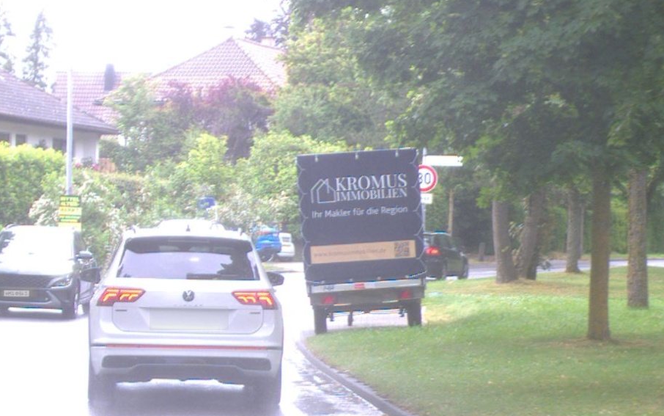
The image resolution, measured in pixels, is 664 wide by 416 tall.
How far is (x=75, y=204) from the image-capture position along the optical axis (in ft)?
211

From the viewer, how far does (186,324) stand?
73.4 feet

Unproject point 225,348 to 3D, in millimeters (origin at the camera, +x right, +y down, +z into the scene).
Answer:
(-948, 1237, 22305)

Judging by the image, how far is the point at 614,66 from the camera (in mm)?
18881

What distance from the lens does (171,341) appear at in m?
22.3

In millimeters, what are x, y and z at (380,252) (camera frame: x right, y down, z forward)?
(743, 665, 38109)

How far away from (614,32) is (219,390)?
18.8ft

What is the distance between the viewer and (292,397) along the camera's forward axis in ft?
74.8

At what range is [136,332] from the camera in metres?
22.4

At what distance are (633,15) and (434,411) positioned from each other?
470 centimetres

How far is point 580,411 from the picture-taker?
19.8 metres

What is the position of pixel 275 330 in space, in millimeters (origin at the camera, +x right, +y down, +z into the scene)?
(-500, 1088, 22414)

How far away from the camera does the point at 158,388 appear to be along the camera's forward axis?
22.2m

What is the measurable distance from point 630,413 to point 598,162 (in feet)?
31.4

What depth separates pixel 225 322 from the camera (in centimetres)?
2233
